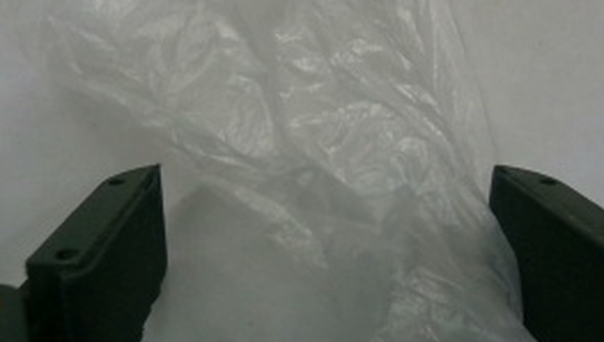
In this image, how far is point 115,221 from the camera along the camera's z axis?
7.3cm

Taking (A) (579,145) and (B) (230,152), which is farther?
(A) (579,145)

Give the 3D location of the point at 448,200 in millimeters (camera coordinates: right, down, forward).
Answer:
(28, 6, 97)

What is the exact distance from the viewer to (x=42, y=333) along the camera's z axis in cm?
6.4

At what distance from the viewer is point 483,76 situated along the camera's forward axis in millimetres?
132

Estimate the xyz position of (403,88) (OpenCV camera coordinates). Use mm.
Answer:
(22, -18, 110)

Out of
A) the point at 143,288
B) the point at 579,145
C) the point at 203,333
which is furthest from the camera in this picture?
the point at 579,145

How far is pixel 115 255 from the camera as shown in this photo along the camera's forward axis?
0.070 m

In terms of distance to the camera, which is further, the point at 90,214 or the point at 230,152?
the point at 230,152

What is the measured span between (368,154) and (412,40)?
0.036 m

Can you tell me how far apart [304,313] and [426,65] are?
0.204 feet

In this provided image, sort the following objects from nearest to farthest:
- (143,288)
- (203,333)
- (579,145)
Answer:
(143,288), (203,333), (579,145)

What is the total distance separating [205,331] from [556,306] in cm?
6.6

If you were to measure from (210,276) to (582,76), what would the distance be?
0.112m

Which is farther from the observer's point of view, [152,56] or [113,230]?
[152,56]

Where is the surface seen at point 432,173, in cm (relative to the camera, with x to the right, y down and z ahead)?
(2.6, 0.0, 9.9)

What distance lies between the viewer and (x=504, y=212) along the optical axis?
94 mm

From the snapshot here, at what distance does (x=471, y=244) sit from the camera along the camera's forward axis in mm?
94

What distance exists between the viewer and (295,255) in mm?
100

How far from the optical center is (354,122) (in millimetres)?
102

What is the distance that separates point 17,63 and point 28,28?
0.045ft

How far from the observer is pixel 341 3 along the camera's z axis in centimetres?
12.0

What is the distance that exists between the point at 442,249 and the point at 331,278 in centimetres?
2.1
